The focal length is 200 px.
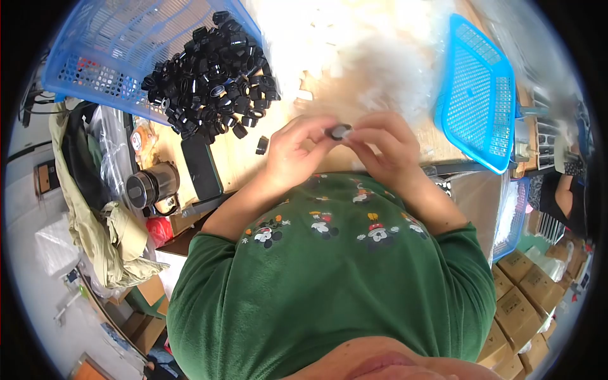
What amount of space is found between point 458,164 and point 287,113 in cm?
44.1

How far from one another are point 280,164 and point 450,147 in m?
0.419

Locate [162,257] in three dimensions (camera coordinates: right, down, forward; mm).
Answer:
(-703, 287, 753)

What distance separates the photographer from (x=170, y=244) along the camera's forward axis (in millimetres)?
544

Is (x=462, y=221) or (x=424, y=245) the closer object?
(x=424, y=245)

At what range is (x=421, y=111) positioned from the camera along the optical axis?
0.325 meters

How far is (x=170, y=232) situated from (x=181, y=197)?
0.179 m

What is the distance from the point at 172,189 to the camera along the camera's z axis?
426 mm

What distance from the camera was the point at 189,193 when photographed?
44.1cm

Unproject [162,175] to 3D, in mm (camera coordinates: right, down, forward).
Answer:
(-387, -69, 432)

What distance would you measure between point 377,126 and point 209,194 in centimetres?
39.1

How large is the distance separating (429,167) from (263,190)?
352mm

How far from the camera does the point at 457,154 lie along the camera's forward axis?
0.366 metres

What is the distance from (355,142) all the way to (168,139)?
1.489ft

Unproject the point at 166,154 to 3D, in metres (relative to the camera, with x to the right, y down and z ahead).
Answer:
(-0.364, -0.121, 0.414)

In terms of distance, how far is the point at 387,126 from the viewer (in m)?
0.189

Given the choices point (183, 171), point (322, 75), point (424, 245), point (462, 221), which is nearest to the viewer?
point (424, 245)

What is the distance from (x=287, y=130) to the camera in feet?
0.750

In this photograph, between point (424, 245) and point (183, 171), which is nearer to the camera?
point (424, 245)

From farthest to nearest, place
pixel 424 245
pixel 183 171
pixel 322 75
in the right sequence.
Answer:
pixel 183 171 → pixel 322 75 → pixel 424 245

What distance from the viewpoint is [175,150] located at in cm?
40.5

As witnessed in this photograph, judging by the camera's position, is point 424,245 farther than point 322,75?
No

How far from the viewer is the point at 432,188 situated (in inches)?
9.80
